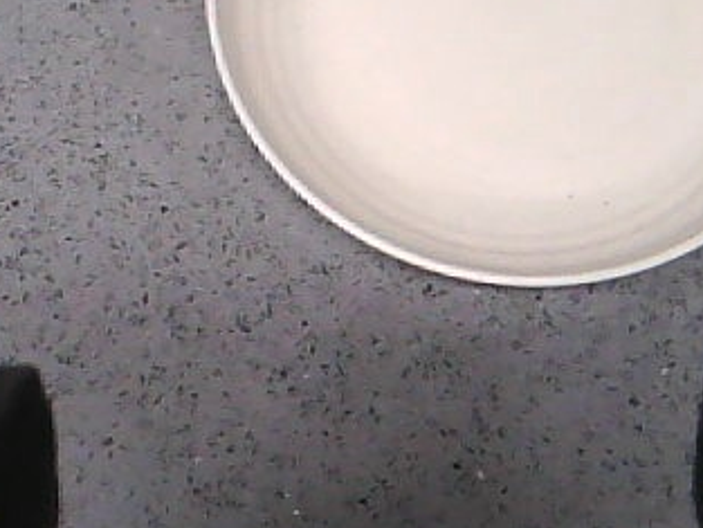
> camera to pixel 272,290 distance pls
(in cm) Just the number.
34.0
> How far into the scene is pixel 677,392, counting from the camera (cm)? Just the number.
33.1
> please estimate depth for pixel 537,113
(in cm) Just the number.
34.7
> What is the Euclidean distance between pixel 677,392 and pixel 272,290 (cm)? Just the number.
12.2
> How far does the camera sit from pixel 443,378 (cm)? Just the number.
33.2
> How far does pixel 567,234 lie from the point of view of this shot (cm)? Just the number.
33.2
